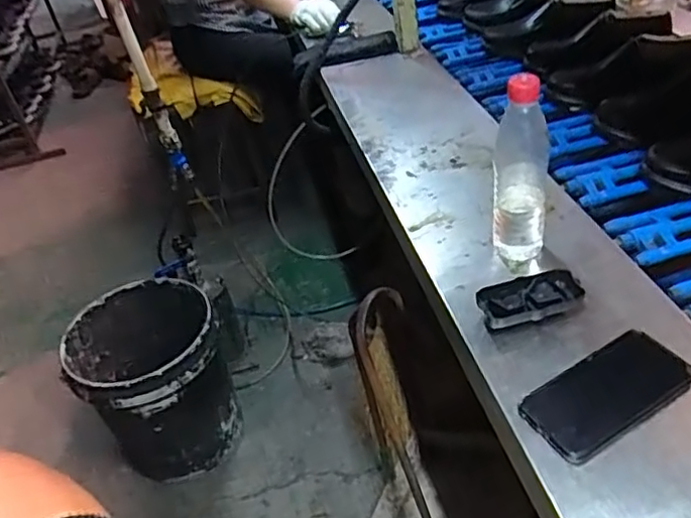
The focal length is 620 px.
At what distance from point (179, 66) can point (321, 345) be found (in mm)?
1035

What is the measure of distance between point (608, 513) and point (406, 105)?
82.6 cm

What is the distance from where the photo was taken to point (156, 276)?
4.817 feet

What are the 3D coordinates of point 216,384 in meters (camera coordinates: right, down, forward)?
(-0.270, 0.263, 1.303)

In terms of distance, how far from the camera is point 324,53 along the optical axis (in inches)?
52.88

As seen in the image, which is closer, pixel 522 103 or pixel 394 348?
pixel 522 103

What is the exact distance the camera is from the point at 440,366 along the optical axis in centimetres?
119.5

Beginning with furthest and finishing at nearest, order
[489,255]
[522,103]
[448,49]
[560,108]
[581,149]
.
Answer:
1. [448,49]
2. [560,108]
3. [581,149]
4. [489,255]
5. [522,103]

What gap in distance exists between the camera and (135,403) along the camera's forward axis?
1227 millimetres

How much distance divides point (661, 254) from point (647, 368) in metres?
0.25

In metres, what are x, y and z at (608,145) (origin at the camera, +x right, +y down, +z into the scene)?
(0.433, -0.187, 1.004)

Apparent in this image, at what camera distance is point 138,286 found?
56.78 inches

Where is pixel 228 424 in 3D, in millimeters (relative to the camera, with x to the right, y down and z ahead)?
(-271, 385, 1443)

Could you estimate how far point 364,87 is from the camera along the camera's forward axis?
123.8 cm

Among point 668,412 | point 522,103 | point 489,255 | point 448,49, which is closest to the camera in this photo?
point 668,412

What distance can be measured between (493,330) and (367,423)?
83.9 cm

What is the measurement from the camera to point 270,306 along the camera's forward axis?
5.955 feet

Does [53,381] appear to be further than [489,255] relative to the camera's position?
Yes

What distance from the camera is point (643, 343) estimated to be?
0.63 m

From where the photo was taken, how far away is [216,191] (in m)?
2.18

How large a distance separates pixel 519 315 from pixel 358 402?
3.053ft

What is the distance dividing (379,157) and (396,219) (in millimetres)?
164

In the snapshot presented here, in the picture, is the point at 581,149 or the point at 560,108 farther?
the point at 560,108
